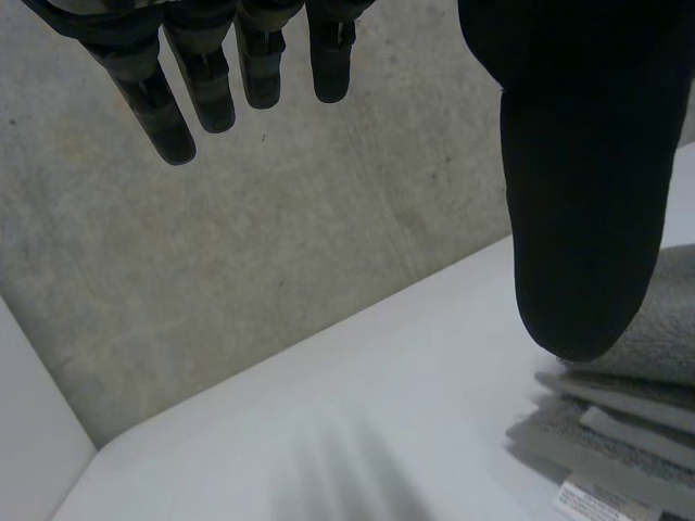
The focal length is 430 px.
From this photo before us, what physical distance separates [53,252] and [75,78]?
0.815 ft

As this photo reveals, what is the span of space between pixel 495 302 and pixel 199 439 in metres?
0.39

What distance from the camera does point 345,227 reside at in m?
0.70

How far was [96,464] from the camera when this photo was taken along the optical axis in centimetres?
57.4

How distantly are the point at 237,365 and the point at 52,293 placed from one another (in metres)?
0.29

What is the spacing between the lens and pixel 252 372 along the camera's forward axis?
65.6cm

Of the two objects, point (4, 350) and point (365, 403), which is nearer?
point (365, 403)

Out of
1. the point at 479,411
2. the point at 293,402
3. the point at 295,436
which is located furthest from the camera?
the point at 293,402

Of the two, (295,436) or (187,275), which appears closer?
(295,436)

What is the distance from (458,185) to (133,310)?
0.56 metres

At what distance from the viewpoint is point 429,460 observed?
301 mm

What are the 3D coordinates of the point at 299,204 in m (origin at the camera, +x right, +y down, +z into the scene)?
(-0.079, -0.095, 0.681)

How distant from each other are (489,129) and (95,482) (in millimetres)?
781

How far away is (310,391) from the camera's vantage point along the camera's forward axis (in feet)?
1.63

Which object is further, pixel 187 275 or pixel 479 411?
pixel 187 275

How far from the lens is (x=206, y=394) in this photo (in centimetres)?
64.9

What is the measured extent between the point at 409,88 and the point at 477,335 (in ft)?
1.46

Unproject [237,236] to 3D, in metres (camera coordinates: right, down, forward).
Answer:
(-0.173, -0.044, 0.665)

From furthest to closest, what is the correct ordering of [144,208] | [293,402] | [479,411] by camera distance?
[144,208]
[293,402]
[479,411]

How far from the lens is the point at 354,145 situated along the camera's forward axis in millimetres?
692

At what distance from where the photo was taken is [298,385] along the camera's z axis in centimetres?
52.8

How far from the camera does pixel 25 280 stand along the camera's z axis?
23.83 inches

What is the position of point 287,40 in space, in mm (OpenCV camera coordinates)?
(-95, -345, 653)
